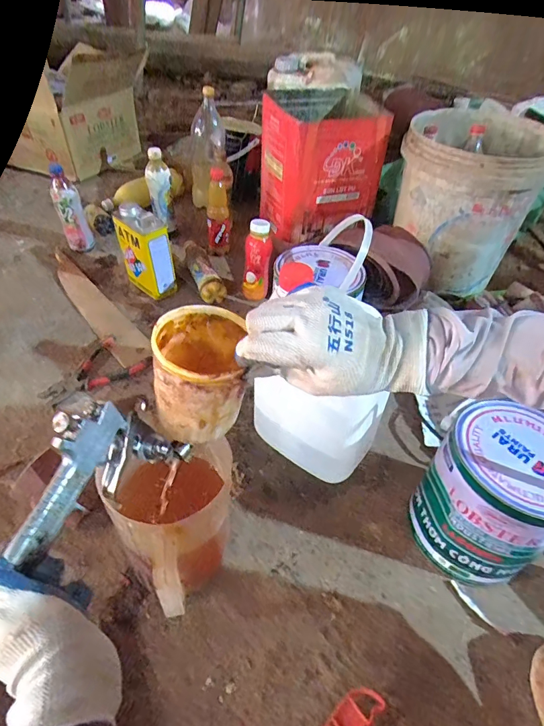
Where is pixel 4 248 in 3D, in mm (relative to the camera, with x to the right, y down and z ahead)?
(-699, -299, 1087)

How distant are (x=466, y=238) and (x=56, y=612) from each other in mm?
937

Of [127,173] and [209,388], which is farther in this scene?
[127,173]

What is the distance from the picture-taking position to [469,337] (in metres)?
0.291

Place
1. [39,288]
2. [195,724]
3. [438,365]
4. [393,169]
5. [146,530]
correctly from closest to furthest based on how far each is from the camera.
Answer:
[438,365]
[146,530]
[195,724]
[39,288]
[393,169]

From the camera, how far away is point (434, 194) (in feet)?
2.845

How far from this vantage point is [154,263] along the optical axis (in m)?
0.899

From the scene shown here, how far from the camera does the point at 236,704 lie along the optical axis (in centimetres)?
45.3

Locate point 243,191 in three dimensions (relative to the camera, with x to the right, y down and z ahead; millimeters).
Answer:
(-89, -534, 1299)

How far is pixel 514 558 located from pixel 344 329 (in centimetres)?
38.9

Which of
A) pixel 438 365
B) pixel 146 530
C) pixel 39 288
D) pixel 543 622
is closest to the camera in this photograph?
pixel 438 365

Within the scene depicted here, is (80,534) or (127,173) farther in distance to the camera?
(127,173)

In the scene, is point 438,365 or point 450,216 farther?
point 450,216

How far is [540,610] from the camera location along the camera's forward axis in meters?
0.534

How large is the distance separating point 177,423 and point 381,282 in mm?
687

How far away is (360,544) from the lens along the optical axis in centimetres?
58.2

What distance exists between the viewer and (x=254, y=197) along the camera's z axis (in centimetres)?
129.3

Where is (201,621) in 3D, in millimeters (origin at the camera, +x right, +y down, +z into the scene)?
(-86, 315, 507)

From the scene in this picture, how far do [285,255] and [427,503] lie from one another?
0.480 m

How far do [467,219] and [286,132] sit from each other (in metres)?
0.424

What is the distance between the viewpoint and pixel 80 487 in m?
0.337

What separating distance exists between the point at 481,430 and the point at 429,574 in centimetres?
21.4

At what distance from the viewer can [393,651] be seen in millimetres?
492
